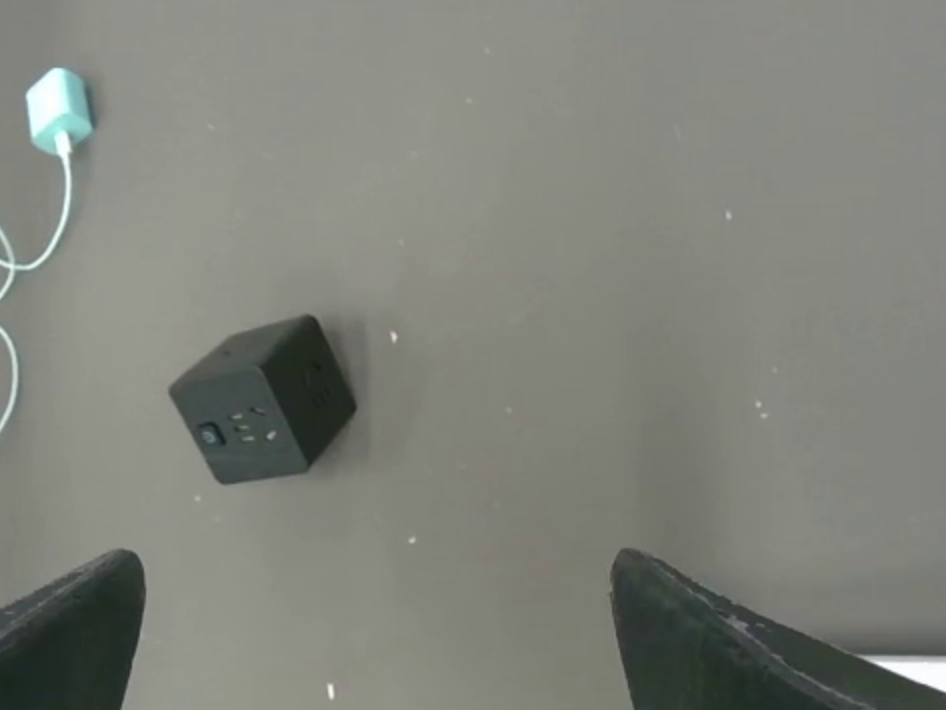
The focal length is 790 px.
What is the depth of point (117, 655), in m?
0.13
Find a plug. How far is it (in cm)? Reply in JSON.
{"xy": [61, 123], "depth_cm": 55.7}
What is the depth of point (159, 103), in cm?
53.9
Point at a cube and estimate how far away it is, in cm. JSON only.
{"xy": [265, 403], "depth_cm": 35.9}
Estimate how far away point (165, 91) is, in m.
0.54
